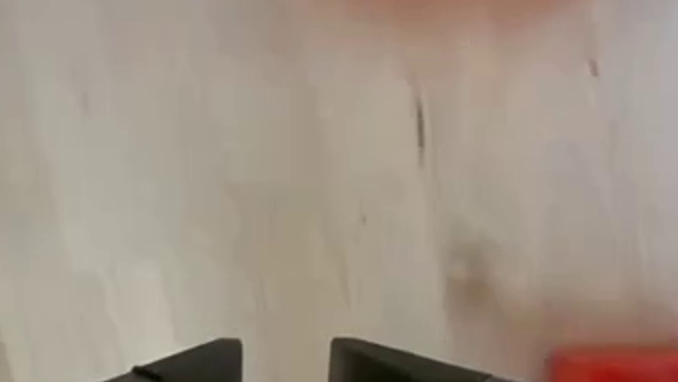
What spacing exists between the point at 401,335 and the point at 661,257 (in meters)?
0.137

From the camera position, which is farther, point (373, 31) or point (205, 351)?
point (373, 31)

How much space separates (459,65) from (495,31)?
0.93 inches

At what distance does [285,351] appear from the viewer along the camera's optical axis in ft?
1.099

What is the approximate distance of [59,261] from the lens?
325mm

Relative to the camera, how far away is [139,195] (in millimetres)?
330

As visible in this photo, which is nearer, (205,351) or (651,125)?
(205,351)

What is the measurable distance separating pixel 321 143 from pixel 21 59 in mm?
163

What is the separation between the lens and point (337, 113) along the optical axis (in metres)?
0.341

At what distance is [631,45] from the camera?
1.165 feet

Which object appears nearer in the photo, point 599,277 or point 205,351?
point 205,351

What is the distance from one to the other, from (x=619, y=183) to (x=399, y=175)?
110mm

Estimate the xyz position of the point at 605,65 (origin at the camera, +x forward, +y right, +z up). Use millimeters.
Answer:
(354, 128, 61)

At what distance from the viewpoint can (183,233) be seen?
1.088 feet

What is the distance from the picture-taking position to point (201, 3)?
33.3 centimetres

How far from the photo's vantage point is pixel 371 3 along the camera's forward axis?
0.342m

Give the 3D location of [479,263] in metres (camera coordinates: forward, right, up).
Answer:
(0.348, 0.070, -0.038)

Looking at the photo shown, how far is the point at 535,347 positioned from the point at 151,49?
0.824 ft

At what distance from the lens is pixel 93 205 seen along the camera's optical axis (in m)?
0.327

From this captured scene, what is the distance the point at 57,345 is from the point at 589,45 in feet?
1.022

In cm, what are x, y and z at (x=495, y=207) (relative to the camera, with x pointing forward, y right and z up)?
(34.9, 7.7, -0.9)
